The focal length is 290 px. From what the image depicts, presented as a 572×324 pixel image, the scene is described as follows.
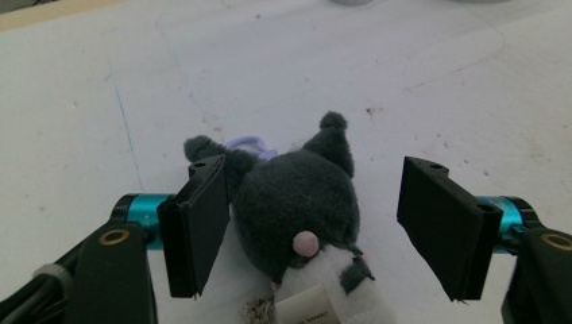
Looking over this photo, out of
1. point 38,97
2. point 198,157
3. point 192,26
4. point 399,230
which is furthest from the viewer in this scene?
point 192,26

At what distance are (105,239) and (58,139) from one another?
0.646 feet

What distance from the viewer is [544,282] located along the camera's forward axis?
0.055 meters

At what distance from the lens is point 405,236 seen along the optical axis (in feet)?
0.560

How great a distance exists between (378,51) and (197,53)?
6.32 inches

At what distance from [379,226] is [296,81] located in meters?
0.132

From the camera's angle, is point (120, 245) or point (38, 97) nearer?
point (120, 245)

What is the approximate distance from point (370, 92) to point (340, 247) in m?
0.150

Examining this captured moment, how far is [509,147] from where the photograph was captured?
0.666 ft

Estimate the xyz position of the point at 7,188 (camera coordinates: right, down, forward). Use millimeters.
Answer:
(-184, 17, 191)

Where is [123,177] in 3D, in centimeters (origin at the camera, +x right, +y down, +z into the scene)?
(-10.9, 1.0, 19.4)

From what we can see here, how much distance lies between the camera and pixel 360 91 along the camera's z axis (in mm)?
233

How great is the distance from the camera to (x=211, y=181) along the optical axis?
0.087 meters

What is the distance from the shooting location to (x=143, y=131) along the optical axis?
215 millimetres

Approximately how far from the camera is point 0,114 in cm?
22.7

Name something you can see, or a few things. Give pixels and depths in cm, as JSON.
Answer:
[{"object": "plush toy", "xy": [297, 203], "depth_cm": 12.5}, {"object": "small white tag", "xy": [306, 305], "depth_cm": 10.2}]

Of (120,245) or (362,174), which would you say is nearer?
(120,245)

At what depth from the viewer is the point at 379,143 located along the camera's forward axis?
20.6 cm
